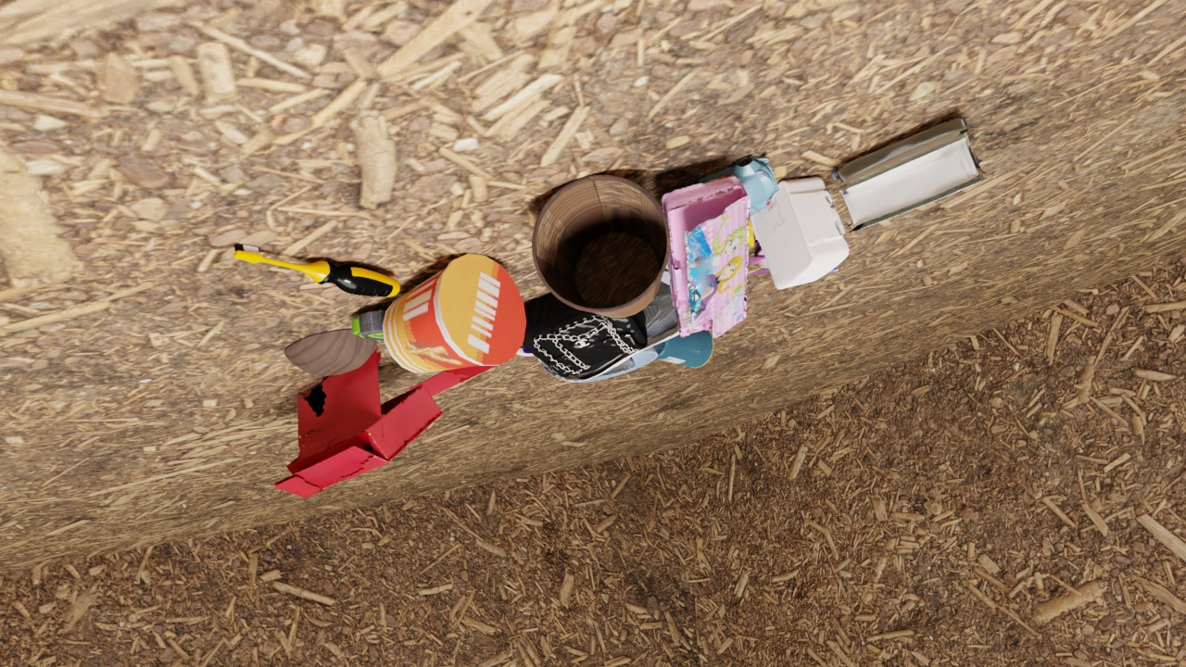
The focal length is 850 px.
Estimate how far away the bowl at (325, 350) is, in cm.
110.0
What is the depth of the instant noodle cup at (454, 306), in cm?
96.0
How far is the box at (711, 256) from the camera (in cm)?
90.5
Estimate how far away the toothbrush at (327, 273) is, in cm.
83.5
